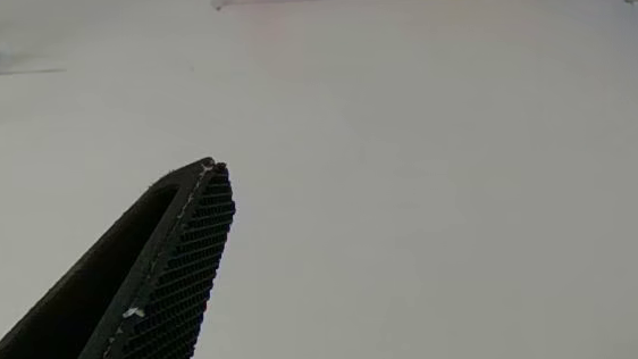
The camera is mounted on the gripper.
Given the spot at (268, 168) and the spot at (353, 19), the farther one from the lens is the spot at (353, 19).
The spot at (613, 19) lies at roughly 0.472 meters from the camera.
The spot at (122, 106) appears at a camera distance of 0.463 meters.
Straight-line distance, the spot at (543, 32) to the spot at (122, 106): 0.265 meters.
